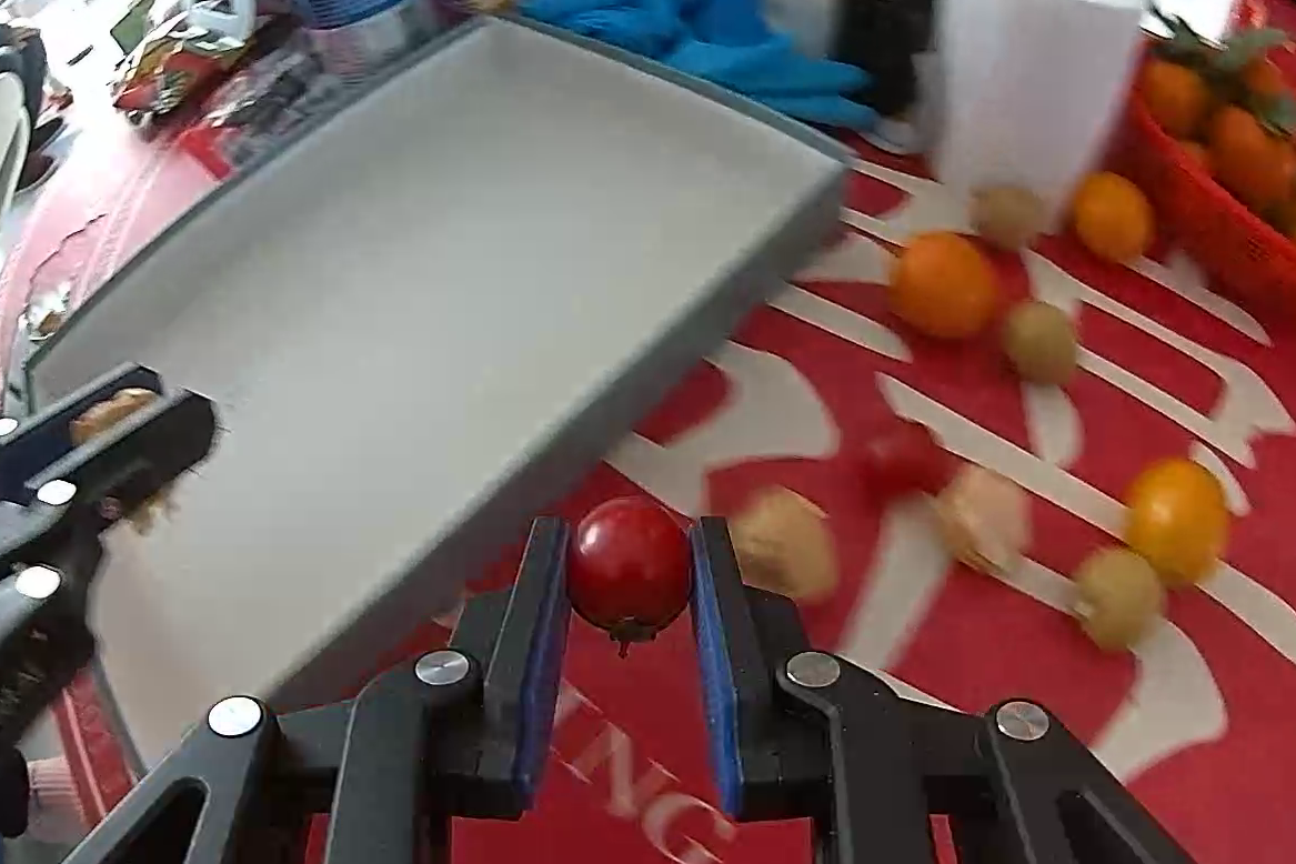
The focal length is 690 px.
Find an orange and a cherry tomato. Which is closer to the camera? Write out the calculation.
Orange: at (943, 281), depth ≈ 18.9 cm
Cherry tomato: at (628, 562), depth ≈ 10.3 cm
Compare the depths: 10.3 < 18.9
Answer: cherry tomato
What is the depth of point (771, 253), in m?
0.203
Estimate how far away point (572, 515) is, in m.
0.187
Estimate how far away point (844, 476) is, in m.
0.184
